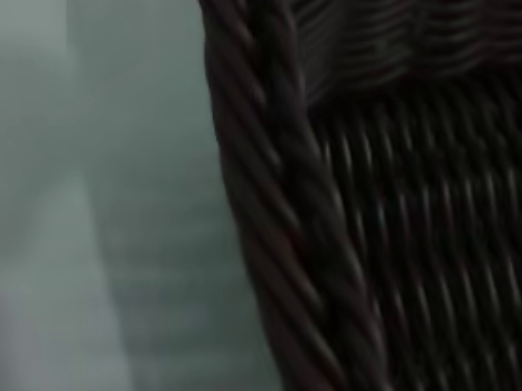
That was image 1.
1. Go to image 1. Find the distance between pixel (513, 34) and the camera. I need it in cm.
about 34.9 cm
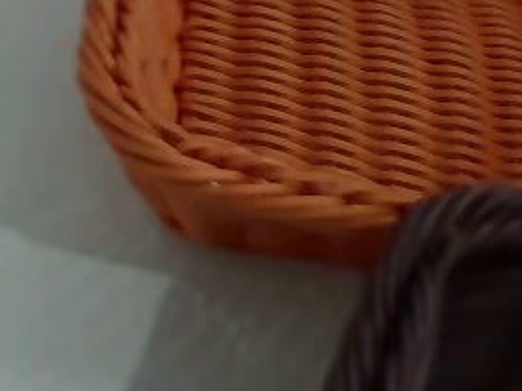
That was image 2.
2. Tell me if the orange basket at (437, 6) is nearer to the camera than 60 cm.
yes
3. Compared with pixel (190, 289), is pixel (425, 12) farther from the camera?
yes
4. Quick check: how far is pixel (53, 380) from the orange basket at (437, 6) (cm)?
about 20.9 cm
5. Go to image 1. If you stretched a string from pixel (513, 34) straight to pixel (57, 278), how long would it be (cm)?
about 15.2 cm
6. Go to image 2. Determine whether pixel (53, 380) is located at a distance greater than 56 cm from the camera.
no
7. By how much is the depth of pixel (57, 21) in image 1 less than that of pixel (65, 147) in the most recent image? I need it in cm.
5.9 cm
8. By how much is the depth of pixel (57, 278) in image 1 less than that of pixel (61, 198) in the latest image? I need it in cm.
6.7 cm
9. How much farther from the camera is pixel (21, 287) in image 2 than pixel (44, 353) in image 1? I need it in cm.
5.4 cm
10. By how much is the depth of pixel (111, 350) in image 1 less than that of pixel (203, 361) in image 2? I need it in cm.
5.4 cm
